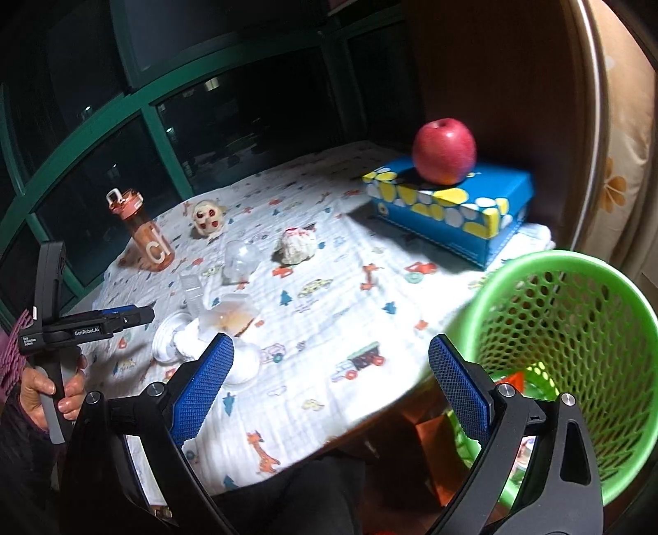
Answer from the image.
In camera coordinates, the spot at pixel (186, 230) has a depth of 0.672 m.
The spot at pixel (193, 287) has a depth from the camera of 0.308 m.
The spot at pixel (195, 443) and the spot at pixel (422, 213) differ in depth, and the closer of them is the spot at pixel (195, 443).
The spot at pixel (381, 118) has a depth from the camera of 0.721 m.
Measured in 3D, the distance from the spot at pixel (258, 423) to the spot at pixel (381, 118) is 0.851 m.
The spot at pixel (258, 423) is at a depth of 0.213 m.
